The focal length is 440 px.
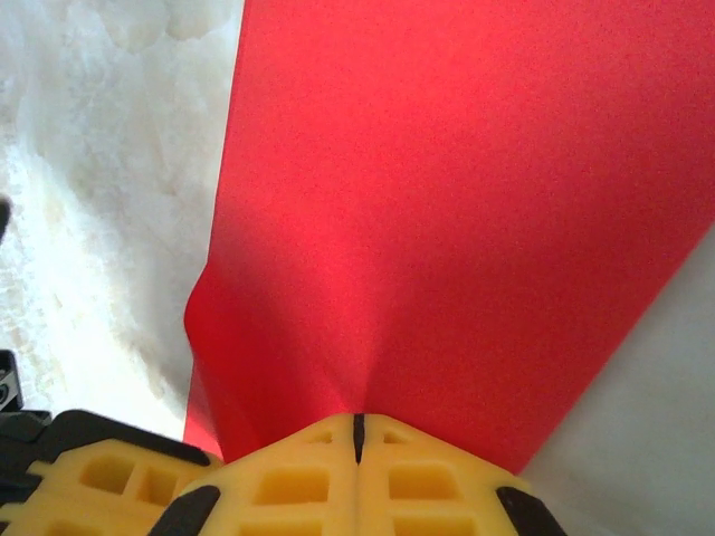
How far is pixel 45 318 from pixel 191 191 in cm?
19.1

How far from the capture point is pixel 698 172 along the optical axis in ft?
0.178

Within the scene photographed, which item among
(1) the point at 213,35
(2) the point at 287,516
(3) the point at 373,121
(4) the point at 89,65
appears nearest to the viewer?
(2) the point at 287,516

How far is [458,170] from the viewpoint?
2.83 inches

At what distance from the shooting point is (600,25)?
5.7 centimetres

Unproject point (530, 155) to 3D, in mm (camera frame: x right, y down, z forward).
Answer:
(26, -17, 65)

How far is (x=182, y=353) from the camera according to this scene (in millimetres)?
155

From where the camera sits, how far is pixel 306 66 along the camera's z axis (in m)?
0.089

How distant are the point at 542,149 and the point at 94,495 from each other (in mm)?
112

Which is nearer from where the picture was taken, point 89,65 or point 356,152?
point 356,152

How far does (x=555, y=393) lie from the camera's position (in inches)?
2.82

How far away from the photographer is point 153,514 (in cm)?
9.7

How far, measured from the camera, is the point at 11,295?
0.292 meters

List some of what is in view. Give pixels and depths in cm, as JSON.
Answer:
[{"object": "sheet", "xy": [447, 200], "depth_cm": 7.4}]

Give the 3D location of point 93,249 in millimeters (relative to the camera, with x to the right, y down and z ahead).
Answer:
(-112, -10, 185)

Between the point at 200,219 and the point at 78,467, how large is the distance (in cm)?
6.9

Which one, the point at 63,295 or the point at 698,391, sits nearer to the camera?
the point at 698,391

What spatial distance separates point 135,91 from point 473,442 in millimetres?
137
